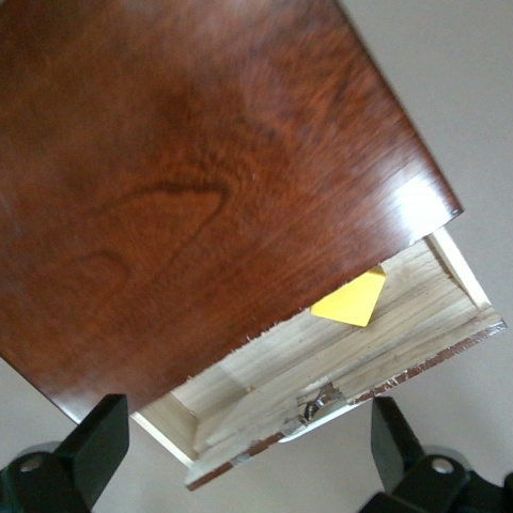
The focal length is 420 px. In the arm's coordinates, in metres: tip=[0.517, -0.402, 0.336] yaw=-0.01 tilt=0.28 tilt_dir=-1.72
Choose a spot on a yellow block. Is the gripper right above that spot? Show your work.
Yellow block: pixel (350, 305)
Where the gripper would land: (267, 284)
Gap right in the image ~ 0.063 m
Gap up in the image ~ -0.034 m
Image right, in the arm's axes = (cos(yaw), sin(yaw)) = (cos(-0.01), sin(-0.01)) = (1.000, -0.010)
Image up, in the arm's axes = (-sin(yaw), cos(yaw)) = (0.010, 1.000)
Move = gap right * image right + gap up * image up = 0.063 * (1.000, -0.010) + (-0.034) * (0.010, 1.000) = (0.063, -0.035) m
Target = tip + move = (0.517, -0.402) + (0.063, -0.035) = (0.580, -0.437) m
Length of the move = sqrt(0.063**2 + (-0.035)**2) = 0.072 m
Lined up (within 0.02 m)? 0.072 >= 0.02, so no
